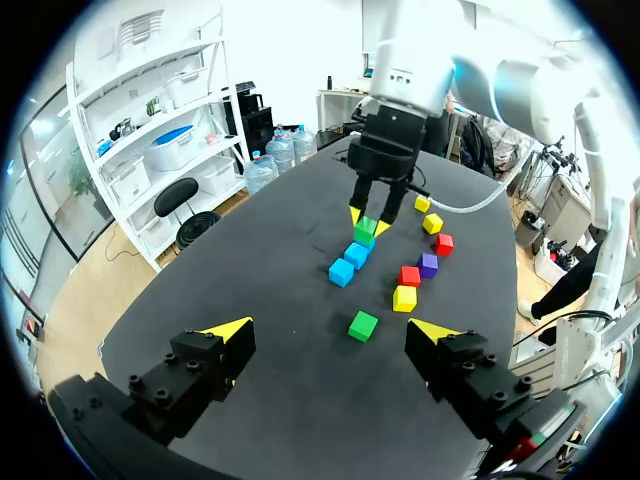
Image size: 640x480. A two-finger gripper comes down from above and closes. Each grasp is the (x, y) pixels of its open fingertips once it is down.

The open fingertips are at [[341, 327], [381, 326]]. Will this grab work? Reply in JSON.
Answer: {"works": true}

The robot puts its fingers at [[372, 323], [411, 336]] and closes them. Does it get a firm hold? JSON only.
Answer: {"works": false, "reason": "finger_hits_object"}

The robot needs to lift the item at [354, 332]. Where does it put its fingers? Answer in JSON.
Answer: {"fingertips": [[346, 321], [377, 336]]}

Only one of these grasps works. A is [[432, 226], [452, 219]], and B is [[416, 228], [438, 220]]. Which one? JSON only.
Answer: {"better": "B", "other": "finger_hits_object"}

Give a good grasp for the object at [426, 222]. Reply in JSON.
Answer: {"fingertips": [[423, 216], [440, 239]]}

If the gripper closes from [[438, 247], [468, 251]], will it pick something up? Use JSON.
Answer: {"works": false, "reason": "finger_hits_object"}

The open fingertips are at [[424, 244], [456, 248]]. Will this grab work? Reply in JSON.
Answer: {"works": true}

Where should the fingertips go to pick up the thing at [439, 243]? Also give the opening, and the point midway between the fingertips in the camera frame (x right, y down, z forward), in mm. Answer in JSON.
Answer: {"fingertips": [[428, 249], [455, 249]], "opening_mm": 68, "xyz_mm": [228, 11, 382]}

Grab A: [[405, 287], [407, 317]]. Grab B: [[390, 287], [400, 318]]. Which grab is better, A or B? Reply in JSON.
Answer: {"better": "B", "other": "blocked"}

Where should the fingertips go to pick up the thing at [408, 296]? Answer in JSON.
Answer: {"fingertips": [[387, 300], [417, 302]]}

